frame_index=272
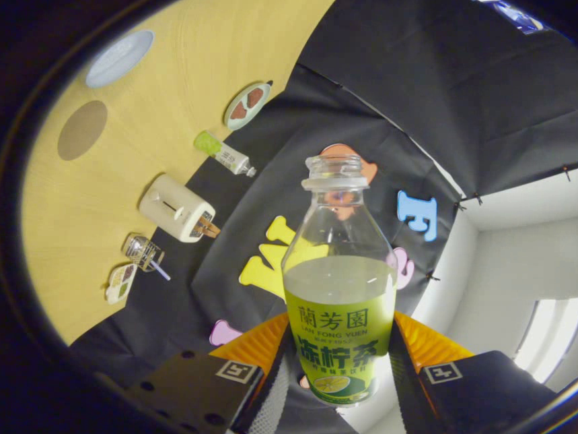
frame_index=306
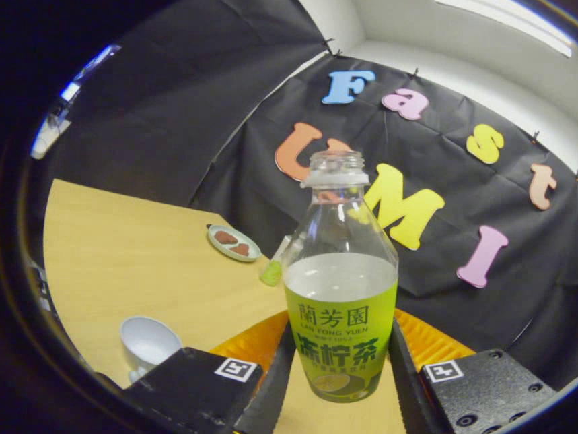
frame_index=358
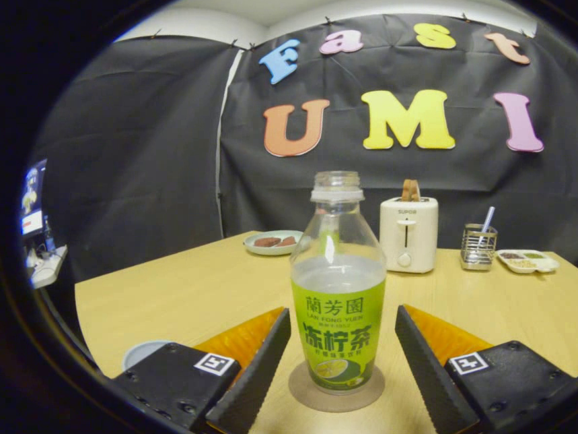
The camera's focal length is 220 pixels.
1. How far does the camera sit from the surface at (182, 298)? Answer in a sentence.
The distance from the camera to the surface at (182, 298) comes out to 35.6 cm.
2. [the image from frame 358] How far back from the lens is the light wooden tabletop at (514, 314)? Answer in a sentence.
The distance from the camera to the light wooden tabletop at (514, 314) comes out to 15.0 cm.
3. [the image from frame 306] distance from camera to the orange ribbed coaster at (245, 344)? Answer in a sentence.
The orange ribbed coaster at (245, 344) lies at roughly 9.4 cm from the camera.
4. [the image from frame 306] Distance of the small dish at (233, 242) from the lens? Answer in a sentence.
The z-distance from the camera to the small dish at (233, 242) is 67.4 cm.
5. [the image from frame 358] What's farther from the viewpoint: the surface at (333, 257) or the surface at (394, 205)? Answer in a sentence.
From the camera's viewpoint, the farther of the surface at (333, 257) and the surface at (394, 205) is the surface at (394, 205).
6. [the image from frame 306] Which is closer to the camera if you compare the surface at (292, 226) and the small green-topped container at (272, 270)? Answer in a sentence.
Checking the surface at (292, 226) against the small green-topped container at (272, 270), the one with less depth is the small green-topped container at (272, 270).
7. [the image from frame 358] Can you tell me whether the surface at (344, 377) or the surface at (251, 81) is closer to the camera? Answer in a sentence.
Of the surface at (251, 81) and the surface at (344, 377), the one nearer the lens is the surface at (344, 377).
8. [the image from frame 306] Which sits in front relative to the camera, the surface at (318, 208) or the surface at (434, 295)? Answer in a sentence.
Looking at the surface at (318, 208) and the surface at (434, 295), the camera sits closer to the surface at (318, 208).
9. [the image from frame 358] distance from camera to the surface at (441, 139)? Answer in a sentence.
The z-distance from the camera to the surface at (441, 139) is 53.6 cm.
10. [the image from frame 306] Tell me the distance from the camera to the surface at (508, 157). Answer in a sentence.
Looking through the camera, the surface at (508, 157) is about 55.5 cm away.
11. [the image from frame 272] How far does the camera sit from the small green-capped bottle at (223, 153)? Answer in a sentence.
The distance from the camera to the small green-capped bottle at (223, 153) is 57.2 cm.
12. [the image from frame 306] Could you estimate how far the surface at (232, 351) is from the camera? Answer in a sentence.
The camera sees the surface at (232, 351) at a depth of 8.6 cm.
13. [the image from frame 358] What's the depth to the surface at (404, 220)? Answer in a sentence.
The distance between the lens and the surface at (404, 220) is 39.0 cm.
